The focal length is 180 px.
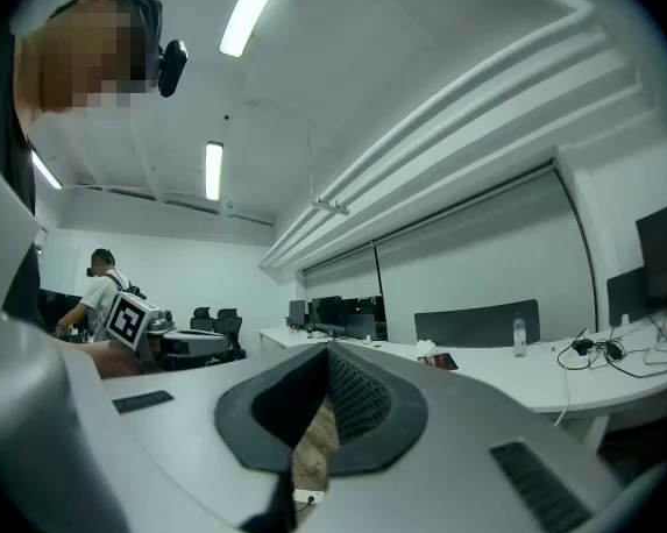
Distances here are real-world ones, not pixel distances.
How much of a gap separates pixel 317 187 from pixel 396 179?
4.847ft

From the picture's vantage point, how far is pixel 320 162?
247.1cm

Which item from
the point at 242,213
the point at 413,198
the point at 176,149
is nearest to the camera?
the point at 413,198

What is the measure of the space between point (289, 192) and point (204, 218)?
6.823 ft

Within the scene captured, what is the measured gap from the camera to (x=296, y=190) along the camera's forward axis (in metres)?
3.227

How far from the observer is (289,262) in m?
3.440

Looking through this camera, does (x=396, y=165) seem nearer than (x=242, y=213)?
Yes

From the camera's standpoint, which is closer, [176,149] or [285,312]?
[176,149]

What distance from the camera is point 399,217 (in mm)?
1467

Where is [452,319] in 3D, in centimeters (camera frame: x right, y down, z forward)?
(78.1, 35.5, 101.9)

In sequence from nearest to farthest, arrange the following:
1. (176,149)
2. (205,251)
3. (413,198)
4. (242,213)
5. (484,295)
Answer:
(484,295), (413,198), (176,149), (205,251), (242,213)

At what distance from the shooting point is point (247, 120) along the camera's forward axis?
5.550ft

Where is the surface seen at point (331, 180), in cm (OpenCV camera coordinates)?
(-2.6, -115.7, 220.9)

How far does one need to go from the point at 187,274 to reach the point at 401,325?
3.713m

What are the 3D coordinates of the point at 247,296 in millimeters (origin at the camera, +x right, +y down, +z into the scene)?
(-1801, 639, 3430)

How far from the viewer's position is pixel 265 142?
82.04 inches

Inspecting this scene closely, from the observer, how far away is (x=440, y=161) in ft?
3.406

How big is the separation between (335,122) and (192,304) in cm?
384.6

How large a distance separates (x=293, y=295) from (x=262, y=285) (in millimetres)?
918

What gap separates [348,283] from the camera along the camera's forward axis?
7.681 feet

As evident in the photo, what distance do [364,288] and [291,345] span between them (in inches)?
41.39

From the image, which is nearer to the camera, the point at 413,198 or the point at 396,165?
the point at 396,165

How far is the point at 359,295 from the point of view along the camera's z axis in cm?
216.1
